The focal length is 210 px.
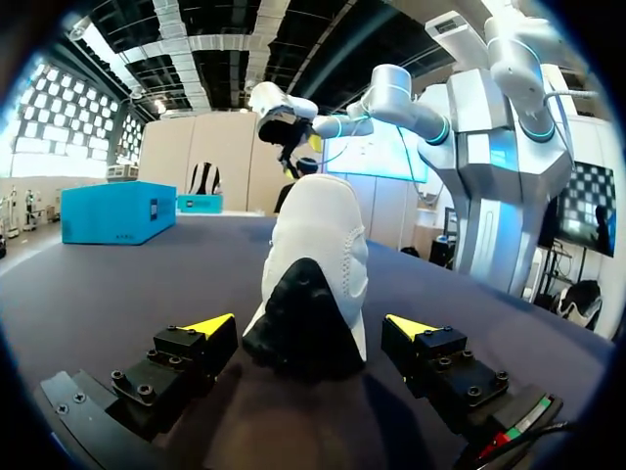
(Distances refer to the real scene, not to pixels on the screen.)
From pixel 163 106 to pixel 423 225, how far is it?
7.054 m

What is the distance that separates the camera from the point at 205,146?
2004 mm

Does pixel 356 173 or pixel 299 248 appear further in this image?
pixel 356 173

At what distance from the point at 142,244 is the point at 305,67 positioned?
17.326ft

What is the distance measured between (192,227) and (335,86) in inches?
210.92

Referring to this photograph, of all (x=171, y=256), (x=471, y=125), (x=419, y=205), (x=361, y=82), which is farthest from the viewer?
(x=361, y=82)

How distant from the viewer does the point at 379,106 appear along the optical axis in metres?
0.455

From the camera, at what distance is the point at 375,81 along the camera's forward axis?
0.444 metres

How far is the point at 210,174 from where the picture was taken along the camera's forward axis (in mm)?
1636

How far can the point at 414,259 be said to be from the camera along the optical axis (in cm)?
44.1

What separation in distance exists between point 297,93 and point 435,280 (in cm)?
582.7

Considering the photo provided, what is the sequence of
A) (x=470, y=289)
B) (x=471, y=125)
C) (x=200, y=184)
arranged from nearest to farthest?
1. (x=470, y=289)
2. (x=471, y=125)
3. (x=200, y=184)

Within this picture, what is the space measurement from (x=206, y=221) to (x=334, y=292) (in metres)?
0.802

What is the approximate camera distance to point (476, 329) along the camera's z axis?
0.510 ft

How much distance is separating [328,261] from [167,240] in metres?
0.476

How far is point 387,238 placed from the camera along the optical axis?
2767 millimetres

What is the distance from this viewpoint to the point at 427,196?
2874 mm

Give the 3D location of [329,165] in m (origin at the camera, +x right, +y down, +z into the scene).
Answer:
(0.182, -0.768, 2.055)

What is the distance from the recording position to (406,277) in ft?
1.061

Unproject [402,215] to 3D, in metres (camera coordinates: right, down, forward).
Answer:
(1.290, -0.340, 2.731)

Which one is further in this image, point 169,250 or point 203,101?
point 203,101

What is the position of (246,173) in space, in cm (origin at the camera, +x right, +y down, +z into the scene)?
(-73.0, -74.6, 217.9)

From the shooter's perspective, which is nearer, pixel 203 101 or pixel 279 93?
pixel 279 93
